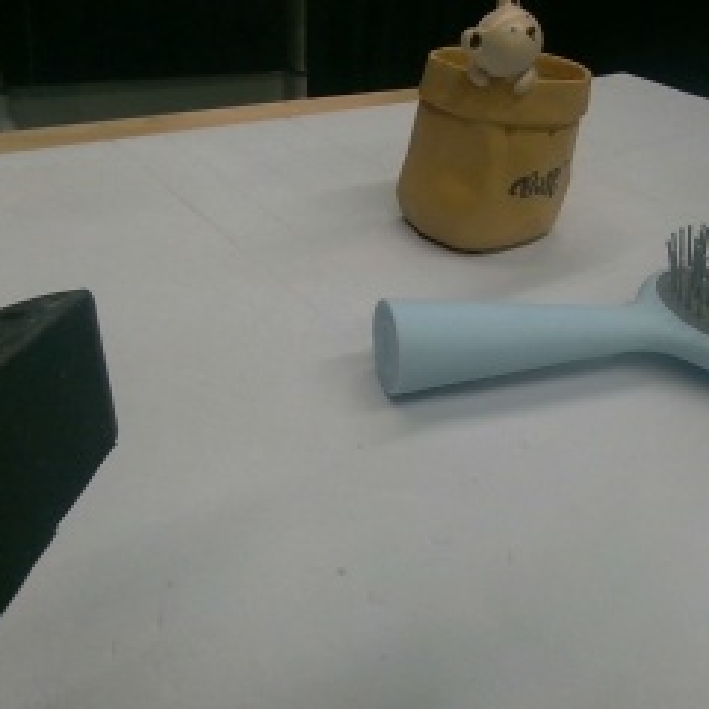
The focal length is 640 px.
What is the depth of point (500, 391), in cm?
22.0
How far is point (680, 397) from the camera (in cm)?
22.6
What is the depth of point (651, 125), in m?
0.513
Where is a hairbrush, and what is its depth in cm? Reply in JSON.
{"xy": [595, 314], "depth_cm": 22.4}
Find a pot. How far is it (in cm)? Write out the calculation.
Position in the image: (497, 152)
Edges: (467, 253), (507, 80)
Apparent size = sqrt((507 - 467)^2 + (253 - 80)^2) = 178 px
True size ≈ 7.5 cm
Distance = focal length * true size / apparent size = 640 * 7.5 / 178 = 27.0 cm
